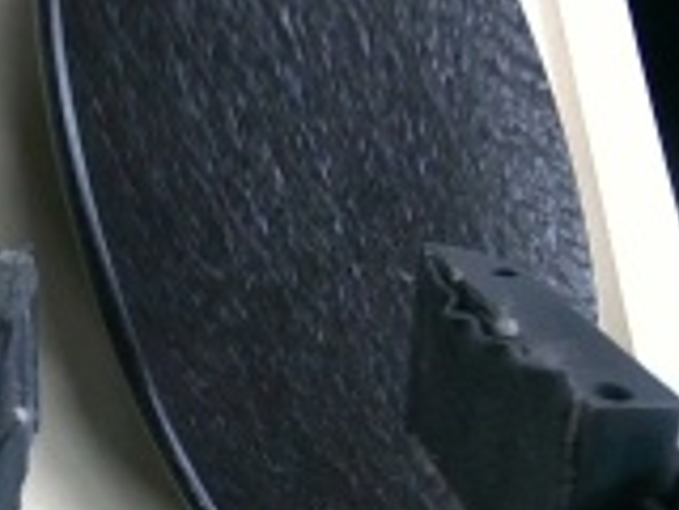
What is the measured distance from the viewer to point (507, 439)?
8.5 centimetres

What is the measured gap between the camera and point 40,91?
14.2 centimetres

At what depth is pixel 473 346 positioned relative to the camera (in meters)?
0.091

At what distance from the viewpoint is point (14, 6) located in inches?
5.59

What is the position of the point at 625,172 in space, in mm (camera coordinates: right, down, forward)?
(133, -40, 477)

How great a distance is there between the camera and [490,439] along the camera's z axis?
88 millimetres

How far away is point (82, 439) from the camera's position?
0.441 feet

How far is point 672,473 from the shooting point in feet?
0.250

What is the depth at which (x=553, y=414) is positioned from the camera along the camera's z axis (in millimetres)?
77

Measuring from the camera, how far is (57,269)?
0.450 ft
